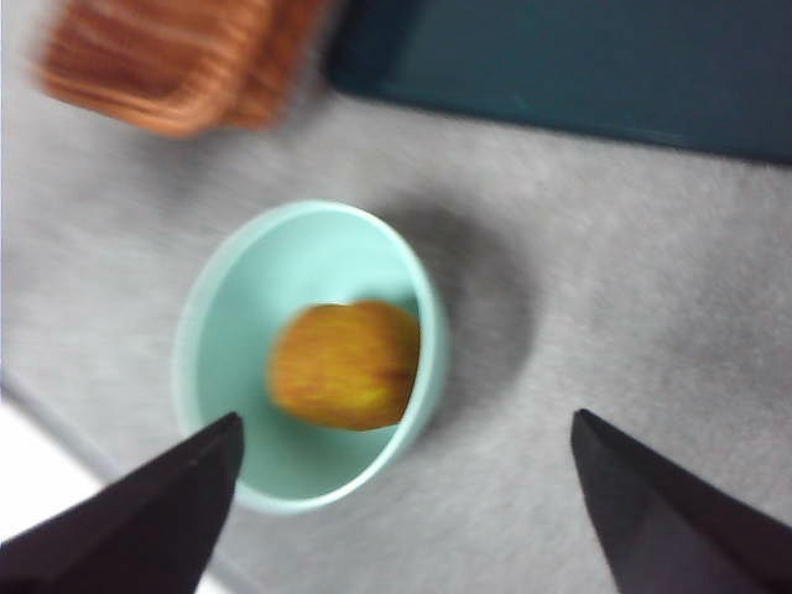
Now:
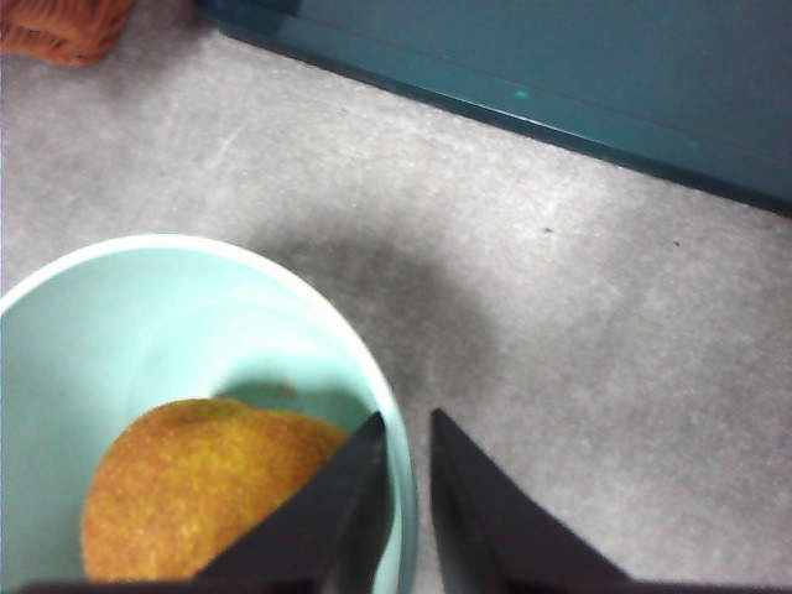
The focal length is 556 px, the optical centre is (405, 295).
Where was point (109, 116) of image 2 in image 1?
[279, 157]
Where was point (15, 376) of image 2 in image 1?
[235, 291]
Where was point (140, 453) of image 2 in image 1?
[298, 324]
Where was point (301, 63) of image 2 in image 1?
[392, 110]
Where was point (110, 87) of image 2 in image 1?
[279, 139]
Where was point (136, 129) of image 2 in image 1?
[295, 162]
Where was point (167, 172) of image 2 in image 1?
[313, 186]
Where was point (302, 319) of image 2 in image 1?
[388, 259]
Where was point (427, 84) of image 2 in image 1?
[467, 113]
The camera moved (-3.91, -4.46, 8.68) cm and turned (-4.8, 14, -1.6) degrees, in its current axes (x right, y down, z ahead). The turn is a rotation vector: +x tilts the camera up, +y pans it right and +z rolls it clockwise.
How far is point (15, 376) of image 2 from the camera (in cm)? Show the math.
Match in image 1: (235, 291)
Lens distortion: small
Without the rotation = (235, 291) rotated by (4.8, -14, 1.6) degrees = (70, 233)
Parallax in y = 233 - 376 = -143 px
Pixels from centre = 233 - 295 = -62 px
Depth = (focal length * move down - pixels from centre * move ahead) / parallax = (556 * (-4.46) - (-62) * 8.68) / (-143) = (-2479.76 - (-538.16)) / (-143) = -1941.6 / (-143) = 13.6 cm
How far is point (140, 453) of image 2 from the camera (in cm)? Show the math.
Match in image 1: (298, 324)
Lens distortion: small
Without the rotation = (298, 324) rotated by (4.8, -14, 1.6) degrees = (147, 272)
Parallax in y = 272 - 453 = -181 px
Pixels from centre = 272 - 295 = -23 px
Depth = (focal length * move down - pixels from centre * move ahead) / parallax = (556 * (-4.46) - (-23) * 8.68) / (-181) = (-2479.76 - (-199.64)) / (-181) = -2280.12 / (-181) = 12.6 cm
